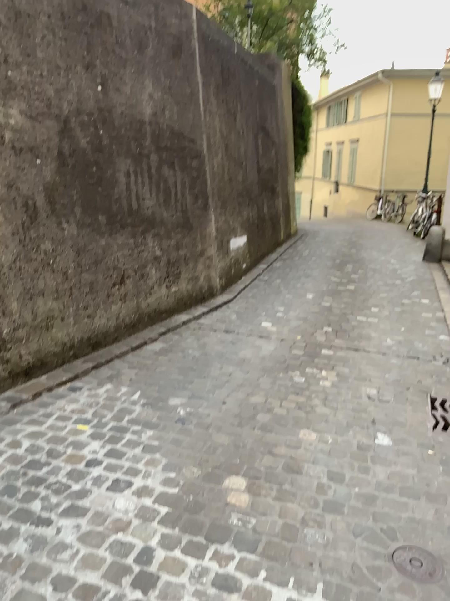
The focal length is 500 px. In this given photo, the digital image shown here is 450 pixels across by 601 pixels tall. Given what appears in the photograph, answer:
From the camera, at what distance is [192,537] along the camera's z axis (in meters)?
1.82

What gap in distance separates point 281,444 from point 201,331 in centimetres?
182

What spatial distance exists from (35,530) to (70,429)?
73 cm

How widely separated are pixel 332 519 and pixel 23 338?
1.99m

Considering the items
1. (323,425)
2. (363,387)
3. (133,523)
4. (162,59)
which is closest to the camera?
(133,523)

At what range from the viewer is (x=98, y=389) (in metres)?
2.99

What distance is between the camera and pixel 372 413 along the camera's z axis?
2.83 meters

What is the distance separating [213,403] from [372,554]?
1.28m

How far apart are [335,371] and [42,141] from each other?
238 centimetres

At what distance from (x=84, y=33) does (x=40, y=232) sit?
4.65ft

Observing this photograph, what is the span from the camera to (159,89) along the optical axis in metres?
4.20

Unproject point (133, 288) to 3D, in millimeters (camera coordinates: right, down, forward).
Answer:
(-726, -78, 3951)

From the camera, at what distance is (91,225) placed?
348 centimetres

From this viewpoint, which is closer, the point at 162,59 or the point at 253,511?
the point at 253,511

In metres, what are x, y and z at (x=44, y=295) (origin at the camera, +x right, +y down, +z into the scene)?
(-1.11, -0.02, 3.09)

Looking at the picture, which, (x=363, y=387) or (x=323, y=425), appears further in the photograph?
(x=363, y=387)

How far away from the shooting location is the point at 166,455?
91.7 inches

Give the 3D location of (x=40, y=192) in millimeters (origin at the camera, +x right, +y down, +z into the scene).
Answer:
(-1125, -641, 3039)

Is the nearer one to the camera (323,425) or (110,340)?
(323,425)

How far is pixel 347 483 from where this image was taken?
218 cm

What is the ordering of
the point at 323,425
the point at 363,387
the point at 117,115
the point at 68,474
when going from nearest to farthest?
the point at 68,474 → the point at 323,425 → the point at 363,387 → the point at 117,115

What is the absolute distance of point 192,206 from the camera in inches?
189

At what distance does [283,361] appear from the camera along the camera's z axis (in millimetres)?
3566
